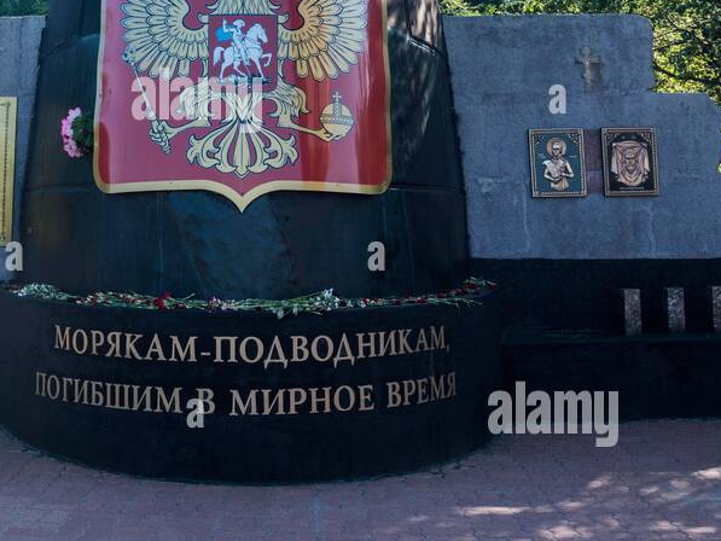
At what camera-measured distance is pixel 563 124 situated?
10.5 meters

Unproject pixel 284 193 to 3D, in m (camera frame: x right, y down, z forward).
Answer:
(-0.67, -0.67, 7.82)

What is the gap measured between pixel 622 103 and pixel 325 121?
13.9 ft

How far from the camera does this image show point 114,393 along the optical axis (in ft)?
24.2

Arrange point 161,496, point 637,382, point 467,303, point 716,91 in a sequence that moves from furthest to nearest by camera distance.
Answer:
1. point 716,91
2. point 637,382
3. point 467,303
4. point 161,496

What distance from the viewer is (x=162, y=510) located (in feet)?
21.7

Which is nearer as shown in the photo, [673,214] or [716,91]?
[673,214]

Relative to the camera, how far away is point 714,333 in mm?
10470

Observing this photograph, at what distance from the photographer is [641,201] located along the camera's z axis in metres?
10.6

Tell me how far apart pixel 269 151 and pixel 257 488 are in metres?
2.79

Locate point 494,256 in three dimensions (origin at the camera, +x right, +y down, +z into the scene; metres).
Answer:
(1.44, -0.18, 10.36)

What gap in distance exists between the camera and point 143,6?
7740 millimetres

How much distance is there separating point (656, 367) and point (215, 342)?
510 cm

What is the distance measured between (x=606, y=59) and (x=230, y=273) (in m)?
5.48

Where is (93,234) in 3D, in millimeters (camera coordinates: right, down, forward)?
(-2492, -315, 8074)

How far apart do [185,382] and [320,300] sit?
51.7 inches

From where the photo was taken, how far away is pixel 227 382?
23.8 feet

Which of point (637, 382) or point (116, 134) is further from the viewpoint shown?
point (637, 382)

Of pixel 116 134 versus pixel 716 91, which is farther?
pixel 716 91

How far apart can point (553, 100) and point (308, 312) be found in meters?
4.64

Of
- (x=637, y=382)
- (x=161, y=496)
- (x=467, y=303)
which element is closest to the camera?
(x=161, y=496)

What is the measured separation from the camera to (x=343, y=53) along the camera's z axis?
8.01m

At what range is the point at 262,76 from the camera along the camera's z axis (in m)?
7.71
